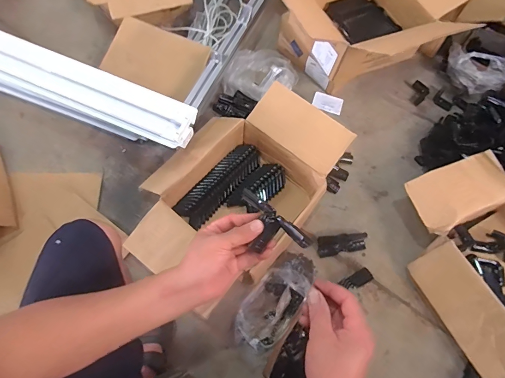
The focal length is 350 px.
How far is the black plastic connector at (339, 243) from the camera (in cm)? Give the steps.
Opposite edges: (316, 244), (366, 237)
True size ≈ 13.2 cm
Apparent size = √((366 − 316)² + (244 − 237)²) = 50 px
Depth = focal length × true size / apparent size = 350 × 13.2 / 50 = 92.4 cm
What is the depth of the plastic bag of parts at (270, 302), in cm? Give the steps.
Opposite edges: (303, 254), (246, 344)
True size ≈ 26.5 cm
Apparent size = √((303 − 246)² + (344 − 254)²) = 107 px
Depth = focal length × true size / apparent size = 350 × 26.5 / 107 = 86.7 cm
